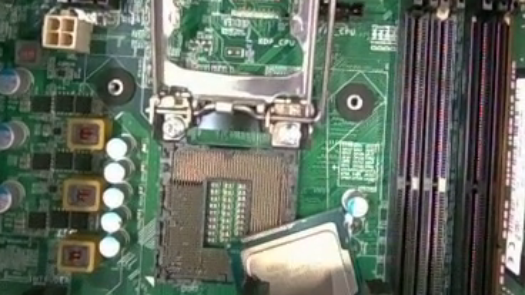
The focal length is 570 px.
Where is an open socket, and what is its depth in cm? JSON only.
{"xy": [224, 211], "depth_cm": 17.5}
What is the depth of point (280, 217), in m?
0.175
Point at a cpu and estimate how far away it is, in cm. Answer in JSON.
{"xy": [300, 281], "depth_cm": 16.8}
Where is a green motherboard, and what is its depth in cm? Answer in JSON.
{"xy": [14, 157], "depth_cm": 17.8}
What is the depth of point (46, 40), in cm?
16.7
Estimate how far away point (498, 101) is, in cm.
17.2
